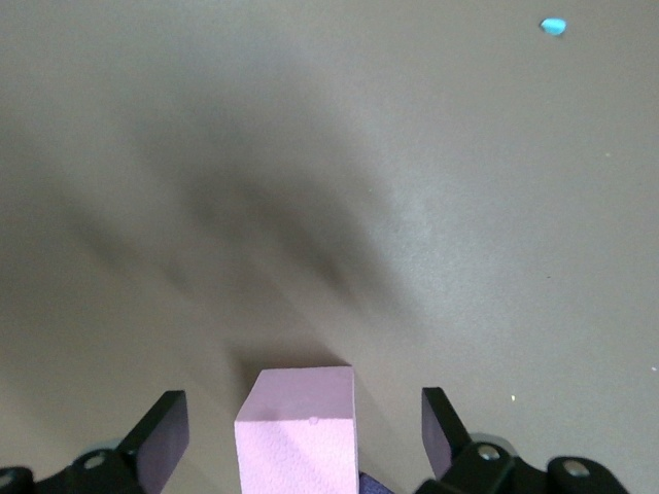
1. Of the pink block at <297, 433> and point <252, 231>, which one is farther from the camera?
point <252, 231>
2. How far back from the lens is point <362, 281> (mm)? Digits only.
245
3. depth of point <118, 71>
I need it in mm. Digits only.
232
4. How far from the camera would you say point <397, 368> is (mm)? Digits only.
252
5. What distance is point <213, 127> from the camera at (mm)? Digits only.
235
